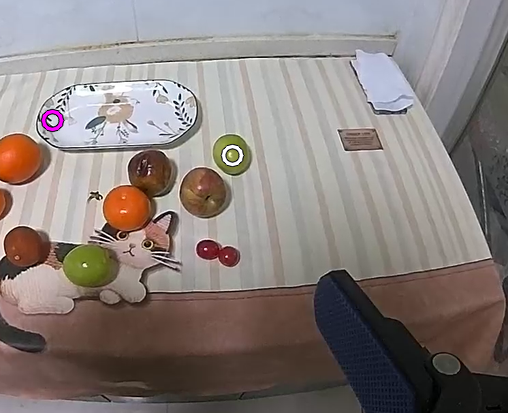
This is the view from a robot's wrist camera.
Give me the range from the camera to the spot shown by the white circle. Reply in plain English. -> It's roughly 618 millimeters from the lens.
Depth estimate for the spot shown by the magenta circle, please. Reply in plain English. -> The spot shown by the magenta circle sits about 653 millimeters away.
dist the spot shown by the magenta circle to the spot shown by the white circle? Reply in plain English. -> Best guess: 323 millimeters.
